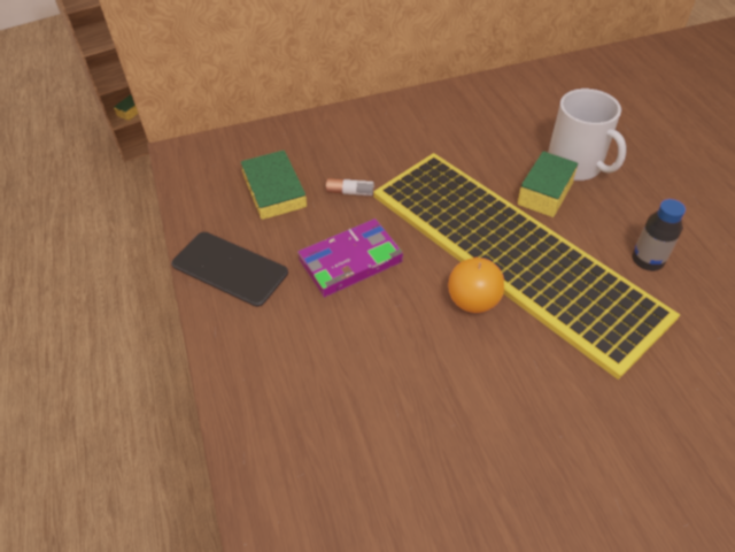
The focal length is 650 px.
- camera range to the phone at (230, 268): 88.9 cm
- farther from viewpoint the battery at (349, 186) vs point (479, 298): the battery at (349, 186)
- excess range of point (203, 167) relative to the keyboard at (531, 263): 16.3 cm
